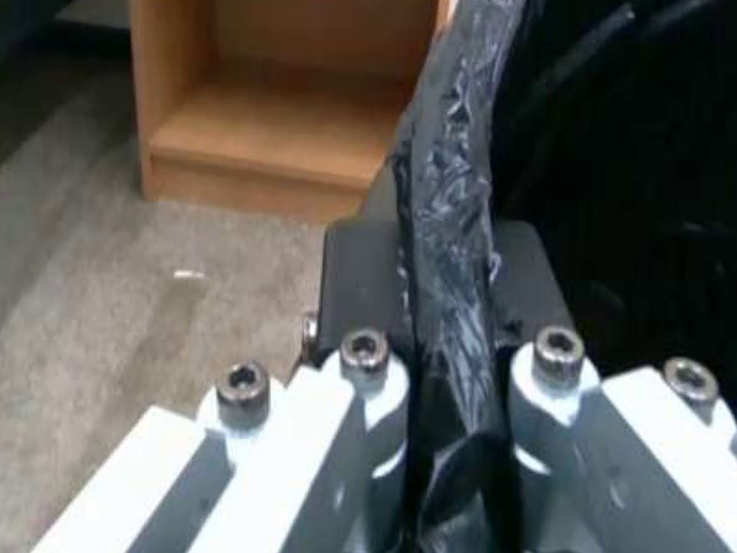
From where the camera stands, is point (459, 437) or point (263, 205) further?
point (263, 205)

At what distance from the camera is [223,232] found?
0.81 meters

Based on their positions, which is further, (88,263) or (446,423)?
(88,263)

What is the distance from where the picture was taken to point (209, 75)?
0.99 metres

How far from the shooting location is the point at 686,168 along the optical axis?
0.678 feet

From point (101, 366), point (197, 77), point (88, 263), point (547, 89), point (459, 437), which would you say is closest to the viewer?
point (459, 437)

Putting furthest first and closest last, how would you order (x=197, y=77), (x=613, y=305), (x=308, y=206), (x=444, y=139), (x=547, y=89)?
(x=197, y=77) > (x=308, y=206) > (x=613, y=305) > (x=547, y=89) > (x=444, y=139)

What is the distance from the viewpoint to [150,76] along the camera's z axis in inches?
30.90

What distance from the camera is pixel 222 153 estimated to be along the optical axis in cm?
82.1

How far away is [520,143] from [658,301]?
8.6 centimetres

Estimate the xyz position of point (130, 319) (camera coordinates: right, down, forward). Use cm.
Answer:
(-27.0, 3.6, 68.9)

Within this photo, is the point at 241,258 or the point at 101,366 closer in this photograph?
the point at 101,366

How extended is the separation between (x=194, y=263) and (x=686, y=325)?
0.64 m

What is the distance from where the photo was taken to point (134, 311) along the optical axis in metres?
0.70

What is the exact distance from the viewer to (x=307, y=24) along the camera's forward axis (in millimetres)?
1038

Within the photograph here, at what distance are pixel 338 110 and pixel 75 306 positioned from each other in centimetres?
44.5

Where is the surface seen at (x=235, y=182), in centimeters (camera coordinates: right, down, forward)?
(-18.6, -9.9, 83.8)

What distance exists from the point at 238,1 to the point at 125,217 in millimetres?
382

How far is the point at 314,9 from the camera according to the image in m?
1.02

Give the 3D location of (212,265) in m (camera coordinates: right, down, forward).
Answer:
(-0.198, -0.011, 0.768)

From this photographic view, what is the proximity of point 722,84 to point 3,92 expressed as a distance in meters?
1.13

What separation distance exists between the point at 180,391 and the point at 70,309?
171 millimetres

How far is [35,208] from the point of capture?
2.645 ft
